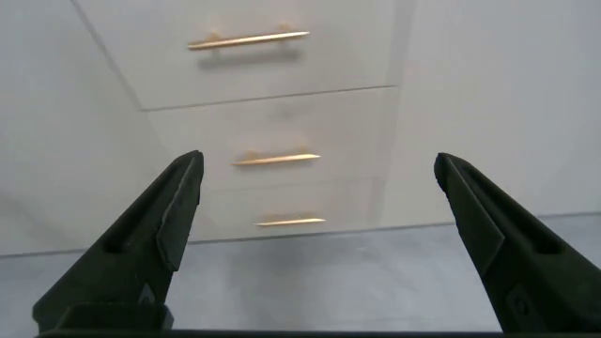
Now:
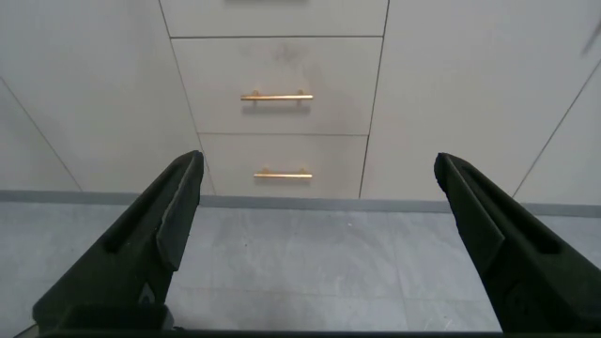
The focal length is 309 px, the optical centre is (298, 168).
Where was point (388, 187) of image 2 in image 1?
[400, 215]
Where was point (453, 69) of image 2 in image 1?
[470, 110]
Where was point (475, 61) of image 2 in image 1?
[496, 100]
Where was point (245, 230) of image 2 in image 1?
[255, 274]
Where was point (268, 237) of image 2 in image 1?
[279, 280]
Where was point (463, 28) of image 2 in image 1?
[483, 71]
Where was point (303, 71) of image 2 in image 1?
[302, 129]
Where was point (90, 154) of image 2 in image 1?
[79, 219]
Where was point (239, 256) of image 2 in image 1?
[253, 306]
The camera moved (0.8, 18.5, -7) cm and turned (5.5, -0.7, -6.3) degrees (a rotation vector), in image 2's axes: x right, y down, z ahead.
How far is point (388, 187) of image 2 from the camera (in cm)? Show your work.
Match in image 1: (400, 215)
Lens distortion: small
Without the rotation = (400, 215) rotated by (-5.5, 0.7, 6.3) degrees = (399, 258)
Disparity in y = 258 - 187 = 71 px
Pixels from centre = 258 - 168 = 90 px
Depth = (focal length · move down - pixels from centre · move ahead) / disparity = (309 · 18.5 - 90 · (-7)) / 71 = (5716.5 - (-630)) / 71 = 6346.5 / 71 = 89.4 cm
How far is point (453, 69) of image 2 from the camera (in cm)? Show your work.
Match in image 1: (470, 110)
Lens distortion: small
Without the rotation = (470, 110) rotated by (-5.5, 0.7, 6.3) degrees = (477, 159)
Disparity in y = 159 - 69 = 90 px
Pixels from centre = 159 - 168 = -9 px
Depth = (focal length · move down - pixels from centre · move ahead) / disparity = (309 · 18.5 - (-9) · (-7)) / 90 = (5716.5 - 63) / 90 = 5653.5 / 90 = 62.8 cm
